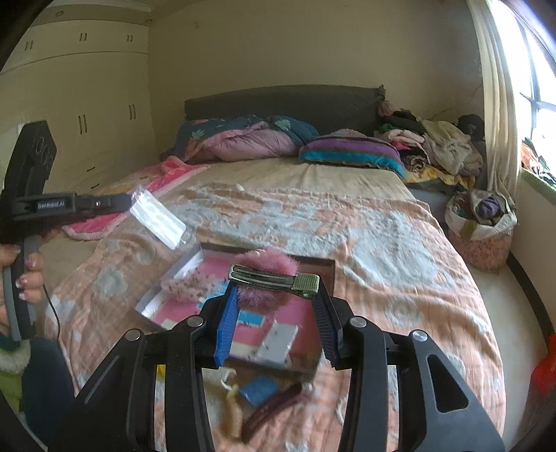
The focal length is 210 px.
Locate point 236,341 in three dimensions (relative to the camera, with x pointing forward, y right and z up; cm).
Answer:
(28.2, -5.9, -16.8)

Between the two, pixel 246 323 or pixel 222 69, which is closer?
pixel 246 323

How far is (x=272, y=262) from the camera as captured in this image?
0.112 meters

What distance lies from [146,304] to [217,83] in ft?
8.212

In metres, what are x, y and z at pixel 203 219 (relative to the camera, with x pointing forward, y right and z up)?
(0.639, -0.227, 0.028)

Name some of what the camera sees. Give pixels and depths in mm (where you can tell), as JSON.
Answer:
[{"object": "small white card", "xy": [278, 342], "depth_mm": 264}, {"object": "pink fluffy hair clip", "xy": [268, 276], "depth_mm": 104}, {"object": "shallow pink-lined tray", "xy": [181, 275]}, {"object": "dark red clip", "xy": [275, 407], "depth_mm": 182}, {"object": "blue square", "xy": [259, 389], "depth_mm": 203}]

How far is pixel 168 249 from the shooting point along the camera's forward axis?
49.2 cm

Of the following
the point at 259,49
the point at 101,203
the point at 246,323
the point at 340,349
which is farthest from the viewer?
the point at 259,49

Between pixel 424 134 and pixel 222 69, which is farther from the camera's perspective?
pixel 222 69

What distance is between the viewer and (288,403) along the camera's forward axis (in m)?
0.186

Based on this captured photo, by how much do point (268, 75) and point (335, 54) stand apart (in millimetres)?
756

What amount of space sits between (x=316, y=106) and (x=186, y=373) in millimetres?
2130

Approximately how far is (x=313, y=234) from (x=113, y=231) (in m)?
0.700

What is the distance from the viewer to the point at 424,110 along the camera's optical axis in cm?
151.6

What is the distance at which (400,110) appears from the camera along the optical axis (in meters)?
1.512

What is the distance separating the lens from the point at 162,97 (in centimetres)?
215.9

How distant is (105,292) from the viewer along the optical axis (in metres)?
0.348

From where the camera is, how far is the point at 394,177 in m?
0.960
